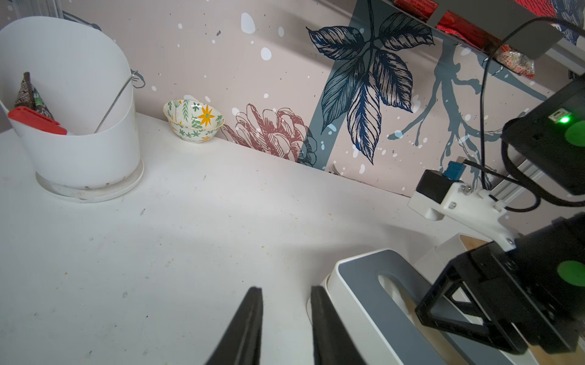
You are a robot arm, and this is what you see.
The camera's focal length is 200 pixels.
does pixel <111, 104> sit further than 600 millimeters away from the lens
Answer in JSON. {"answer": false}
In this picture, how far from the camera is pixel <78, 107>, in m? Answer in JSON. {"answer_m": 0.279}
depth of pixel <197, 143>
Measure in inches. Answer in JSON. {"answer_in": 18.2}
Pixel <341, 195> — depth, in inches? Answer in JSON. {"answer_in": 20.1}
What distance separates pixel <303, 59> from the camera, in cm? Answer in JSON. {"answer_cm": 46.4}
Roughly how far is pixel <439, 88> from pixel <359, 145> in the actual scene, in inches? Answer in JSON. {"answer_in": 9.0}
